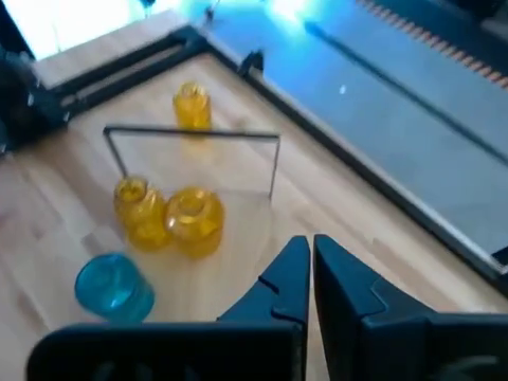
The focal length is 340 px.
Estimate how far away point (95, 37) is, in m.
0.733
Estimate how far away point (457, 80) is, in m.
2.111
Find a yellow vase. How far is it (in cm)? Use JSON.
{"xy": [138, 197], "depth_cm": 38.1}
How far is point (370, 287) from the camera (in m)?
0.069
